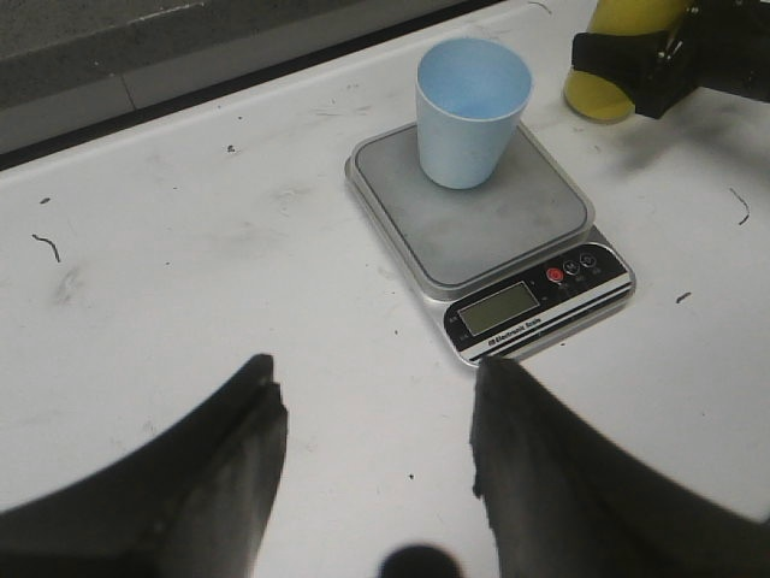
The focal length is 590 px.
Q1. How far back from the lens is the cup at (474, 83) (millimetres)? Use a full sentence.
A1. Measured from the camera, the cup at (474, 83) is 415 mm away.

Q2. Actual length of the cup at (474, 83), please. Use millimetres. Use a full sentence.
A2. Lengthwise, the cup at (474, 83) comes in at around 98 mm.

Q3. Find the true width of the cup at (474, 83). Use millimetres. Use a full sentence.
A3. The cup at (474, 83) measures 65 mm across.

Q4. How distant is the scale at (509, 264) from the cup at (474, 83) (millimetres)? Use a full sentence.
A4. The segment joining the cup at (474, 83) and the scale at (509, 264) has a length of 129 mm.

